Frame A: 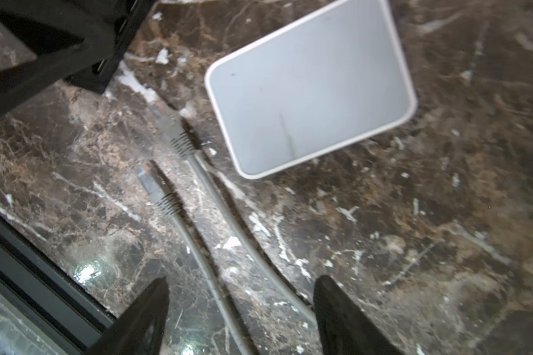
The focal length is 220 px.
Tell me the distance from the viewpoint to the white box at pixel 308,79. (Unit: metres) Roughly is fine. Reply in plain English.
The distance from the camera to the white box at pixel 308,79 is 0.12 m.

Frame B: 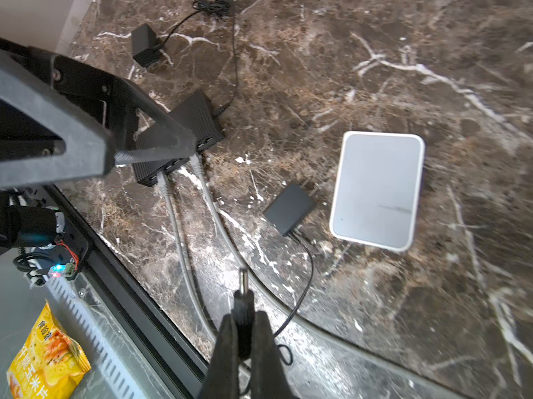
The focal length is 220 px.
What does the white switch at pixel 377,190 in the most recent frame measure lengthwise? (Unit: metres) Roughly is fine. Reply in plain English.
At its longest, the white switch at pixel 377,190 in the most recent frame measures roughly 0.10 m.

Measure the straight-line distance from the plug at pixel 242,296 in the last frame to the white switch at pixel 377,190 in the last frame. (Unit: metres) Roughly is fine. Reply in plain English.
Going straight from the plug at pixel 242,296 in the last frame to the white switch at pixel 377,190 in the last frame covers 0.18 m.

